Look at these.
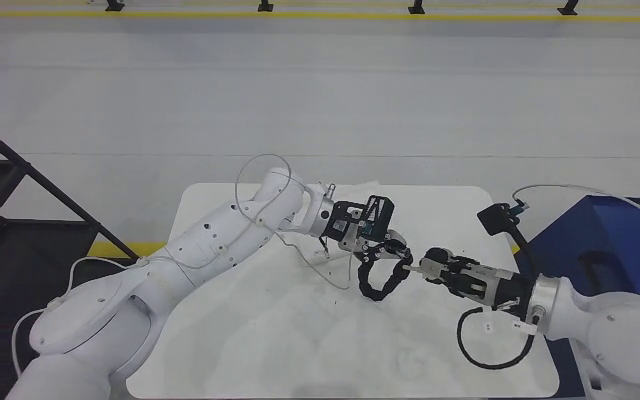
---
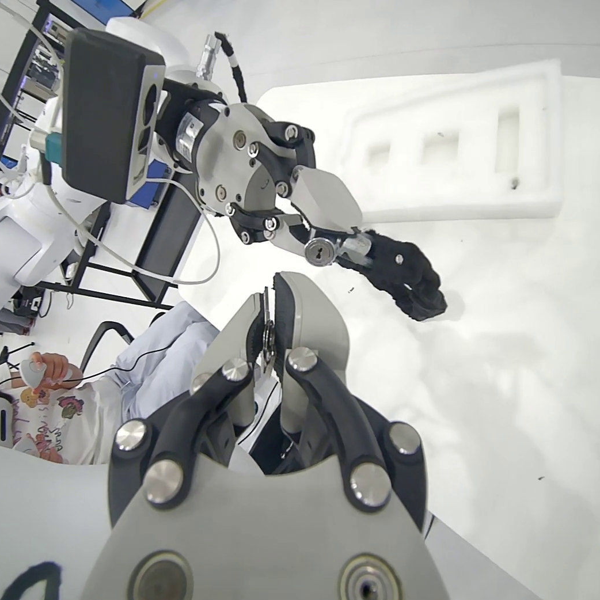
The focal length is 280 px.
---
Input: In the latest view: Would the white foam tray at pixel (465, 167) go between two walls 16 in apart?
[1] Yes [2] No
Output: [1] Yes
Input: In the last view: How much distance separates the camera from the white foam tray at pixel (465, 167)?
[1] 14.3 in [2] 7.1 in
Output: [1] 14.3 in
